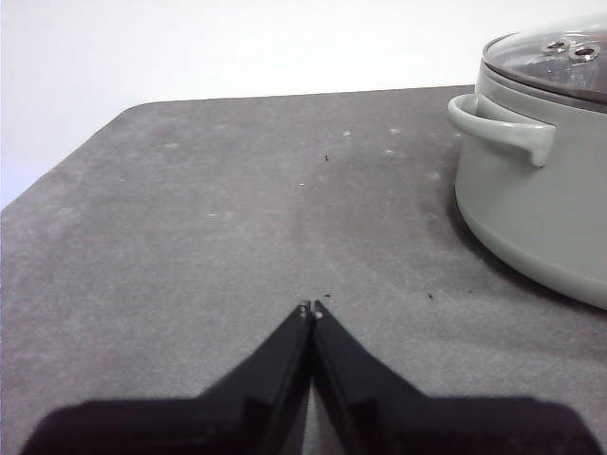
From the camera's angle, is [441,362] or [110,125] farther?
[110,125]

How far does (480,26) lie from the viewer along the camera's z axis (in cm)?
71.8

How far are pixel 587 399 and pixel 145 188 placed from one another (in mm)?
440

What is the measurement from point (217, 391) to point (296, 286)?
24.3cm

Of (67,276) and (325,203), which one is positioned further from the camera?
(325,203)

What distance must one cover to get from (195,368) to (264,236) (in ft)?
0.478

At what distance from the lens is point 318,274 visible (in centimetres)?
33.5

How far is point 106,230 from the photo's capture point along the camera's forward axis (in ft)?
1.343

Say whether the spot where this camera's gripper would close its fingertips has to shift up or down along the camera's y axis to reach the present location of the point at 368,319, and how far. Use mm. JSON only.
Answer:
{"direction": "down", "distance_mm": 35}

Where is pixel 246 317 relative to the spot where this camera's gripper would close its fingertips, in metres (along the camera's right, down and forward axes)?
(-0.045, 0.035, 0.168)

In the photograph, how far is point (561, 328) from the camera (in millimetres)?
274

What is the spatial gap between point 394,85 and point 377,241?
1.614 feet

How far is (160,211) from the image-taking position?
1.424 ft

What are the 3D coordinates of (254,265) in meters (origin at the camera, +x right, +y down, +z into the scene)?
(-0.045, 0.031, 0.349)

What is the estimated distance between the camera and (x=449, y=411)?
55 mm

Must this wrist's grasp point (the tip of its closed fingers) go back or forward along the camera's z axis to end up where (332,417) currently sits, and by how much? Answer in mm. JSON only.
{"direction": "back", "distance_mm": 43}

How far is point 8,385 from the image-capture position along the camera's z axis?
0.264 meters

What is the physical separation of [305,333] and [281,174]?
0.395 meters

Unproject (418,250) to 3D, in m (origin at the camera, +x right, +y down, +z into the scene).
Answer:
(0.089, 0.019, 0.353)

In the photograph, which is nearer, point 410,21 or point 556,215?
point 556,215

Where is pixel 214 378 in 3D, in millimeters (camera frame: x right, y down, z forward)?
(-57, 90, 259)

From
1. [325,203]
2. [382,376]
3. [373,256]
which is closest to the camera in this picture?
[382,376]

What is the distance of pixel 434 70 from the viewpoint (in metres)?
0.758

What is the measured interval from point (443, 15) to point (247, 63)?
33.5cm

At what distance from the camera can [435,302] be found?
30.1cm

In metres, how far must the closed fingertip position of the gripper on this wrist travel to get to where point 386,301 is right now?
0.182

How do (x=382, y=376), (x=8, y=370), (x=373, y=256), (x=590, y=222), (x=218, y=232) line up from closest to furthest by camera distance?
1. (x=382, y=376)
2. (x=590, y=222)
3. (x=8, y=370)
4. (x=373, y=256)
5. (x=218, y=232)
